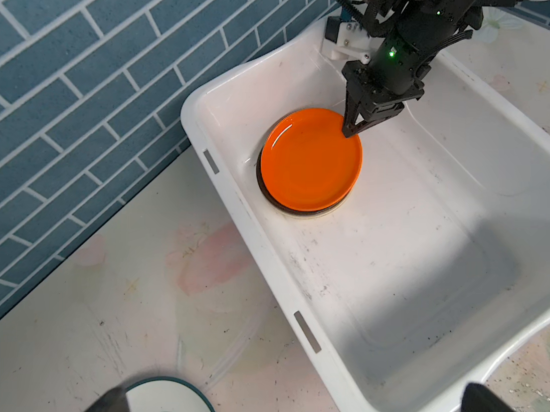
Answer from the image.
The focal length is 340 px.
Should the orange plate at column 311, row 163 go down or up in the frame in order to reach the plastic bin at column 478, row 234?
down
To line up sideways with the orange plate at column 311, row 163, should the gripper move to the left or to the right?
right
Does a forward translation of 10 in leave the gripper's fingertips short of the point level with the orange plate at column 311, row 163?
yes
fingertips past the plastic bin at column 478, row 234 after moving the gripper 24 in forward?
yes
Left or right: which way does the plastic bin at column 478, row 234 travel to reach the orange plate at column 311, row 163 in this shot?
left
